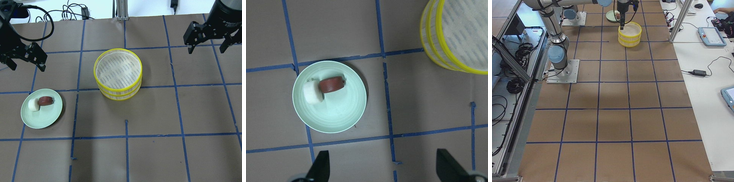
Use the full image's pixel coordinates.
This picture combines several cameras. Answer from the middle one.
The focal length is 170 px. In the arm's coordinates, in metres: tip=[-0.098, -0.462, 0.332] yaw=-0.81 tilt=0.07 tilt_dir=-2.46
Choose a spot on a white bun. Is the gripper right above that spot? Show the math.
White bun: pixel (312, 92)
Where the gripper would land: (372, 91)
Error right in the image ≈ -0.157 m
Error up in the image ≈ 0.003 m
Image right, in the arm's axes = (cos(yaw), sin(yaw)) = (cos(-0.81), sin(-0.81)) = (0.689, -0.724)
Image up, in the arm's axes = (-sin(yaw), cos(yaw)) = (0.724, 0.689)
Move = error right × image right + error up × image up = -0.157 × (0.689, -0.724) + 0.003 × (0.724, 0.689) = (-0.106, 0.116) m
New position = tip + move = (-0.098, -0.462) + (-0.106, 0.116) = (-0.204, -0.346) m
Distance to move = √((-0.106)² + 0.116²) = 0.157 m
Lined up (within 0.02 m)? 0.157 ≥ 0.02, so no
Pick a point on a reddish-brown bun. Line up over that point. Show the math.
Reddish-brown bun: pixel (331, 84)
Where the gripper would land: (372, 91)
Error right in the image ≈ -0.107 m
Error up in the image ≈ 0.026 m
Image right, in the arm's axes = (cos(yaw), sin(yaw)) = (cos(-0.81), sin(-0.81)) = (0.689, -0.724)
Image up, in the arm's axes = (-sin(yaw), cos(yaw)) = (0.724, 0.689)
Move = error right × image right + error up × image up = -0.107 × (0.689, -0.724) + 0.026 × (0.724, 0.689) = (-0.055, 0.095) m
New position = tip + move = (-0.098, -0.462) + (-0.055, 0.095) = (-0.153, -0.367) m
Distance to move = √((-0.055)² + 0.095²) = 0.110 m
Lined up to begin with (within 0.02 m)? 0.110 ≥ 0.02, so no
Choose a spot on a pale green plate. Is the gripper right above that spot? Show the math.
Pale green plate: pixel (338, 115)
Where the gripper would land: (372, 91)
Error right in the image ≈ -0.099 m
Error up in the image ≈ -0.071 m
Image right, in the arm's axes = (cos(yaw), sin(yaw)) = (cos(-0.81), sin(-0.81)) = (0.689, -0.724)
Image up, in the arm's axes = (-sin(yaw), cos(yaw)) = (0.724, 0.689)
Move = error right × image right + error up × image up = -0.099 × (0.689, -0.724) + (-0.071) × (0.724, 0.689) = (-0.120, 0.023) m
New position = tip + move = (-0.098, -0.462) + (-0.120, 0.023) = (-0.218, -0.439) m
Distance to move = √((-0.120)² + 0.023²) = 0.122 m
Lined up (within 0.02 m)? 0.122 ≥ 0.02, so no
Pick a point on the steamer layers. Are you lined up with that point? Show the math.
Steamer layers: pixel (434, 45)
Where the gripper would land: (372, 91)
Error right in the image ≈ 0.136 m
Error up in the image ≈ 0.117 m
Image right, in the arm's axes = (cos(yaw), sin(yaw)) = (cos(-0.81), sin(-0.81)) = (0.689, -0.724)
Image up, in the arm's axes = (-sin(yaw), cos(yaw)) = (0.724, 0.689)
Move = error right × image right + error up × image up = 0.136 × (0.689, -0.724) + 0.117 × (0.724, 0.689) = (0.178, -0.018) m
New position = tip + move = (-0.098, -0.462) + (0.178, -0.018) = (0.080, -0.480) m
Distance to move = √(0.178² + (-0.018)²) = 0.179 m
Lined up (within 0.02 m)? 0.179 ≥ 0.02, so no
